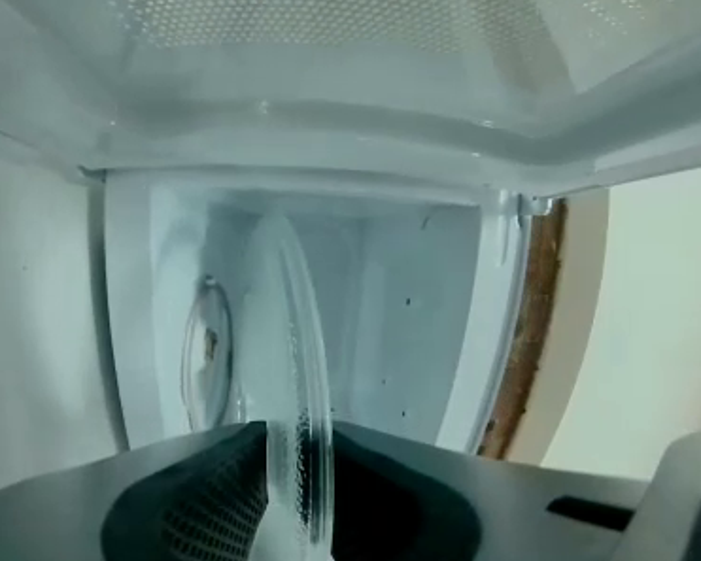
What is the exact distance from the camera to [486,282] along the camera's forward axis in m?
0.162

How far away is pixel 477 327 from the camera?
0.166m

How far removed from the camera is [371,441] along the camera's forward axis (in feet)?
0.280

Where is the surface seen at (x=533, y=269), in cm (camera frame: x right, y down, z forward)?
(40.8, -2.4, 61.5)

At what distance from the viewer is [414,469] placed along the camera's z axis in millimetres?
68

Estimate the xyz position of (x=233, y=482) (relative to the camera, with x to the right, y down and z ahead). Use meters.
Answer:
(-0.034, 0.065, 0.074)

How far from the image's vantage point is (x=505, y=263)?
15.9cm

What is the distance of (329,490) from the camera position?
83mm

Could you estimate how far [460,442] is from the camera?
0.174 metres

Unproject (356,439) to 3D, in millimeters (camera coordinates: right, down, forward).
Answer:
(4, 50, 86)

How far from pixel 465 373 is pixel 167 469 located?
0.534 feet

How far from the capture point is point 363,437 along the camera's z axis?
8.8 cm

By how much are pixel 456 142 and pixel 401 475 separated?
0.356 feet

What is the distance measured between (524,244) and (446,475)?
0.435ft

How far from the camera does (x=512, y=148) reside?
0.333 ft

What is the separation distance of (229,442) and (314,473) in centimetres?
3.0
